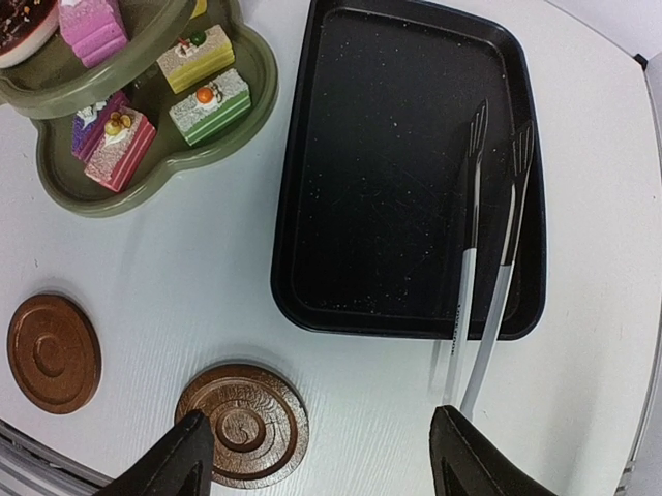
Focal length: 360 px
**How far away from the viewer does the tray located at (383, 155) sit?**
Roughly 30.4 cm.

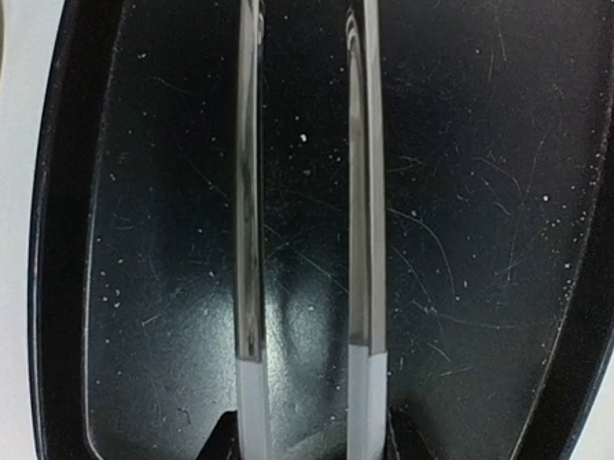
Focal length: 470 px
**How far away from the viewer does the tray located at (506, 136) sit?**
Roughly 17.9 cm.

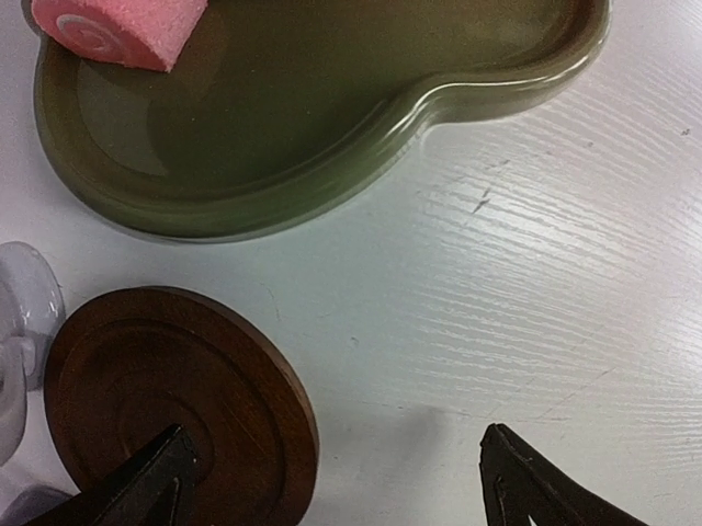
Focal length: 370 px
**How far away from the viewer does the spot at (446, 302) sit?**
Roughly 11.6 cm.

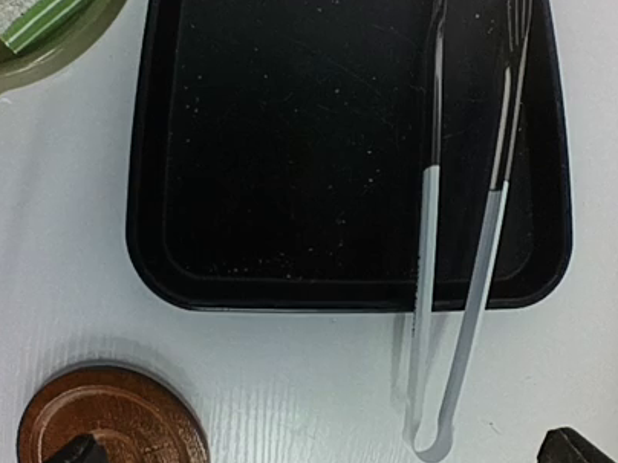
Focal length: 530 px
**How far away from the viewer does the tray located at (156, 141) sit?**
Roughly 26.7 cm.

